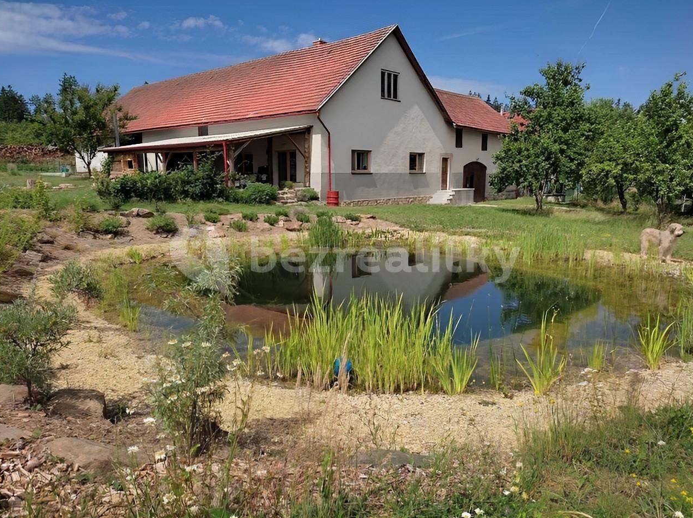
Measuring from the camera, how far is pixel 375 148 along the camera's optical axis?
23466mm

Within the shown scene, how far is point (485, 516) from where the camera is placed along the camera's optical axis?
7.98 feet

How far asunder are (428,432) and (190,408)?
197cm

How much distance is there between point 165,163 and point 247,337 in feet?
64.8

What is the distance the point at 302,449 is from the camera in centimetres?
315

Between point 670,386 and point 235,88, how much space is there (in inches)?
997

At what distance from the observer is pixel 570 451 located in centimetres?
332

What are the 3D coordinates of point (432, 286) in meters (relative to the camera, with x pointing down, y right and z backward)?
(0.54, 1.68, -9.77)

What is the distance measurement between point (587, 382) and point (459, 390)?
1326 mm

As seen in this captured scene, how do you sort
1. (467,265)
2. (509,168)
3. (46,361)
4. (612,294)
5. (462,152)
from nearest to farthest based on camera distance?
(46,361)
(612,294)
(467,265)
(509,168)
(462,152)

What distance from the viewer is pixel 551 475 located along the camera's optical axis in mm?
3063

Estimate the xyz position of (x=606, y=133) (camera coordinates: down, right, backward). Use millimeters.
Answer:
(-4653, 9662, -18532)

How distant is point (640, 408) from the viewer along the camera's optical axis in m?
3.90

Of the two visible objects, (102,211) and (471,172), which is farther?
(471,172)

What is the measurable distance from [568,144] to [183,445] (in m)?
20.0

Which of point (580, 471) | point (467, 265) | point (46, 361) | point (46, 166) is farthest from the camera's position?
point (46, 166)

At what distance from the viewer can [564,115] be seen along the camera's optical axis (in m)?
19.3

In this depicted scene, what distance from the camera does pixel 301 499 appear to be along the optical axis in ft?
8.28

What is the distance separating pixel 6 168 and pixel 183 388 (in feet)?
125

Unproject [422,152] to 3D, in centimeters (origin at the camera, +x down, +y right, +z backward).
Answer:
(-553, 397, -2599)

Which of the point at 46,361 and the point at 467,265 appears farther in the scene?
the point at 467,265

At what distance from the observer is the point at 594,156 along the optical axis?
59.2ft
